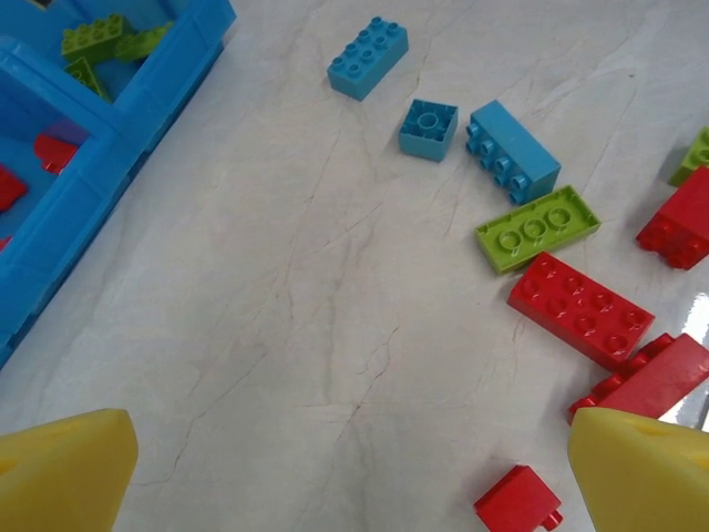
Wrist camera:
**Starting at the middle of the photo, does the path to the lime plate @ [537, 227] head away from or towards the left border?**
Away from.

**In a top-bottom mirrored copy of this photo, which side shows the small red brick @ [517, 501], left or right?**
Right.

**Scanning the image from right to left, would you reach the small red brick @ [517, 501] after or before the gripper?**
Before.

